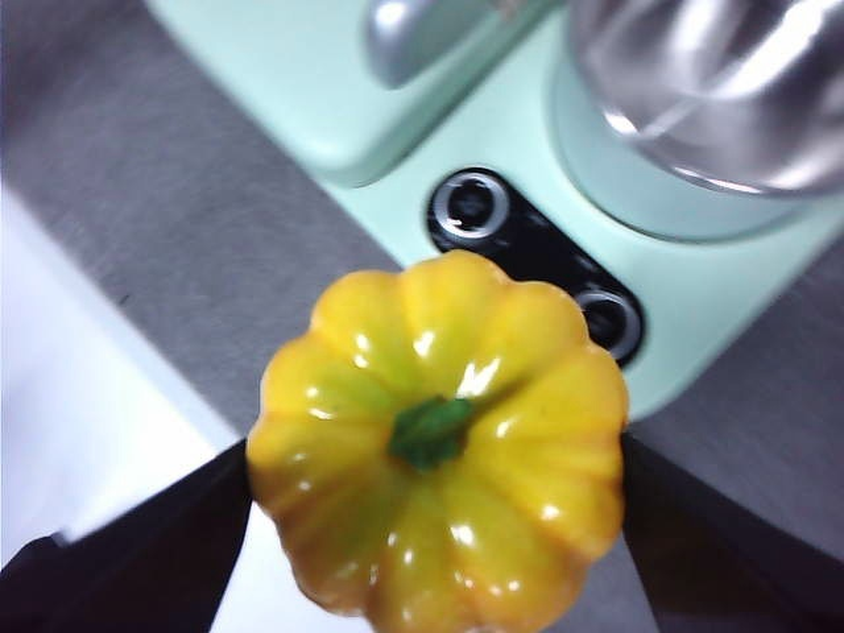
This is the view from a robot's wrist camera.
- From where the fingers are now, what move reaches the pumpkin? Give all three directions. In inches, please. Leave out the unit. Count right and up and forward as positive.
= +0.0, +0.5, -0.5
